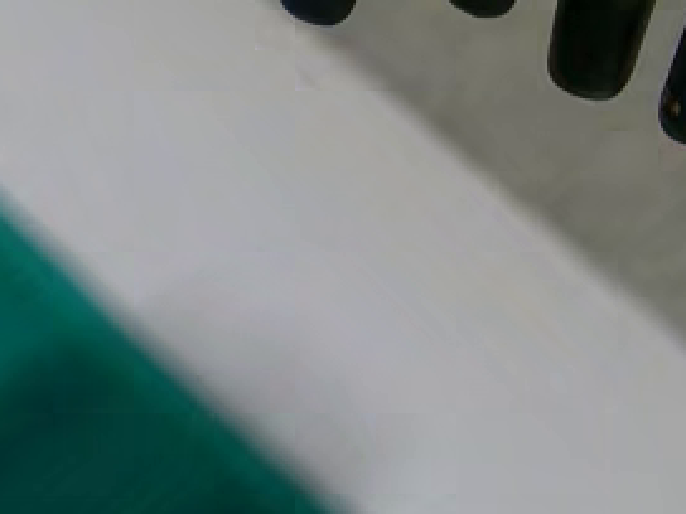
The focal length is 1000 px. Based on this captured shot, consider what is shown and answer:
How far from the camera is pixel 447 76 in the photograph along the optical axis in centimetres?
64.0

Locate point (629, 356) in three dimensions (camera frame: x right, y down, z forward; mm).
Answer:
(164, 58, 579)

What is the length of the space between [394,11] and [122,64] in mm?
217

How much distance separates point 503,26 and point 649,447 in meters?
0.270

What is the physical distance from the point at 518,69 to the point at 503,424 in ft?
0.901

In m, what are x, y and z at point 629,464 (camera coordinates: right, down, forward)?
(0.134, 0.098, 0.466)

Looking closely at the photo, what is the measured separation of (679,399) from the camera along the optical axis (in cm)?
57.7

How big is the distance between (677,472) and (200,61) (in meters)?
0.321

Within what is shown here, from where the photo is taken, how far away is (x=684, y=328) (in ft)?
2.137

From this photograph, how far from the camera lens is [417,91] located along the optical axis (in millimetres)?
648

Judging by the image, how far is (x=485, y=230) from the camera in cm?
59.5

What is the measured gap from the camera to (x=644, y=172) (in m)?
0.627

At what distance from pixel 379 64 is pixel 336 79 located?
37 millimetres

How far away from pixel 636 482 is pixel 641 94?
257 mm

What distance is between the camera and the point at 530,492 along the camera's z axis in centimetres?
39.6

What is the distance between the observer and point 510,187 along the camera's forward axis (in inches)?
25.65

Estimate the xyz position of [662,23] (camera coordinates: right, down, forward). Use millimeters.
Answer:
(182, -133, 597)

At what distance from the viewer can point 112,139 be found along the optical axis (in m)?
0.423
